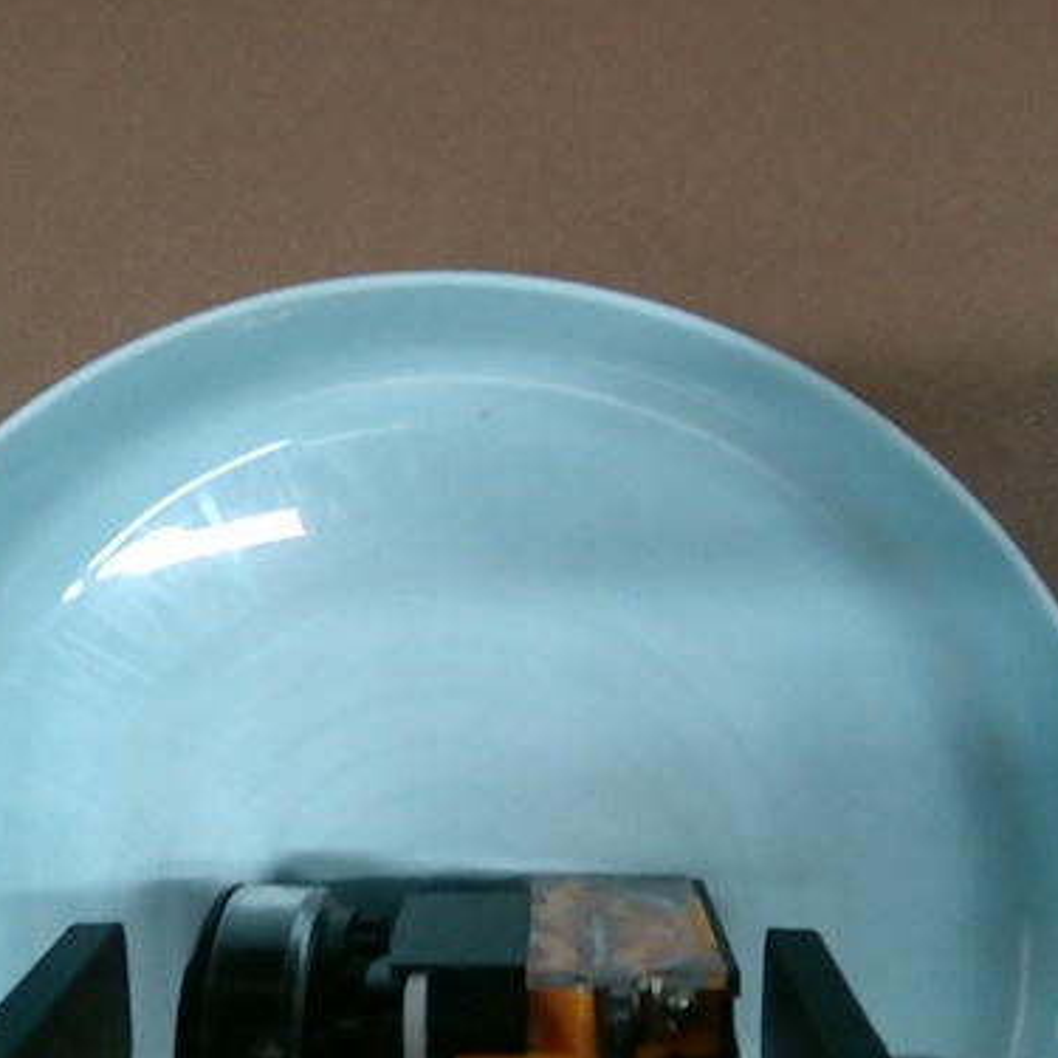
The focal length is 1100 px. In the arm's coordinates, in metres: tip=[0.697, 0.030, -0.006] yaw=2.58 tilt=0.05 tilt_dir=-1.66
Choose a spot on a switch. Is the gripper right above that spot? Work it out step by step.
Switch: at (478, 1045)
Going straight down, the gripper lands at: (445, 989)
Gap right in the image ≈ 0.008 m
Gap up in the image ≈ 0.008 m, ignoring height (the point only appears below the landing spot because of the viewpoint)
Image right, in the arm's axes = (cos(yaw), sin(yaw)) = (cos(2.58), sin(2.58)) = (-0.846, 0.533)
Image up, in the arm's axes = (-sin(yaw), cos(yaw)) = (-0.533, -0.846)
Move = gap right × image right + gap up × image up = 0.008 × (-0.846, 0.533) + 0.008 × (-0.533, -0.846) = (-0.011, -0.003) m
Goal = tip + move = (0.697, 0.030) + (-0.011, -0.003) = (0.686, 0.027) m
Distance to move = √((-0.011)² + (-0.003)²) = 0.011 m
Lined up (within 0.02 m)? 0.011 < 0.02, so yes
